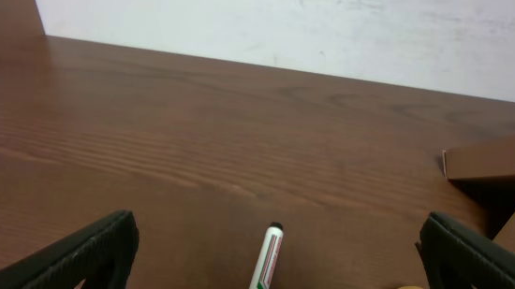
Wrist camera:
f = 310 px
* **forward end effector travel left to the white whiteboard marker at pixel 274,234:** 0.13 m
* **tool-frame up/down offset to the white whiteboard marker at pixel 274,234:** down by 0.14 m
